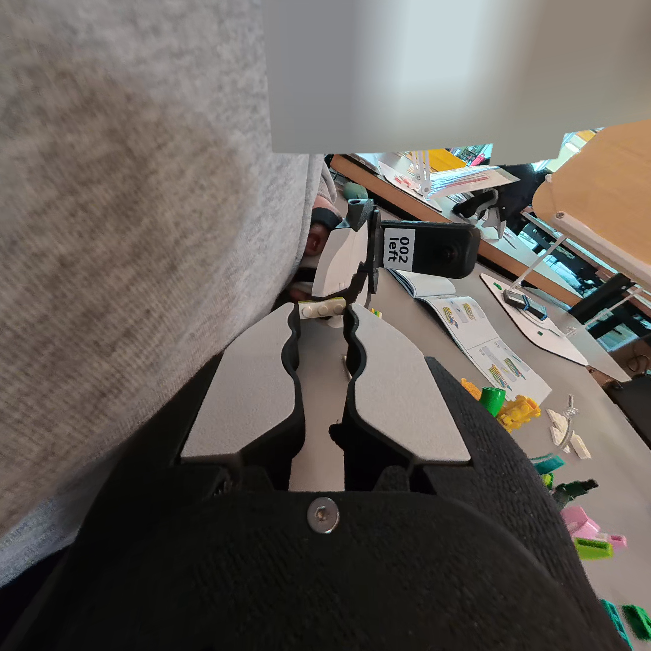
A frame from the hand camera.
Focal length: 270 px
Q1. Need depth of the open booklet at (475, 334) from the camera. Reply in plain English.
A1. 38.3cm from the camera.

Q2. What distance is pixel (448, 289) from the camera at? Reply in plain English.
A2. 44.9cm.

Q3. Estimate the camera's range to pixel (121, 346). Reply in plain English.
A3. Roughly 6.1cm.

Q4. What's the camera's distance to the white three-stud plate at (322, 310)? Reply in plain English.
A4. I'd say 14.0cm.

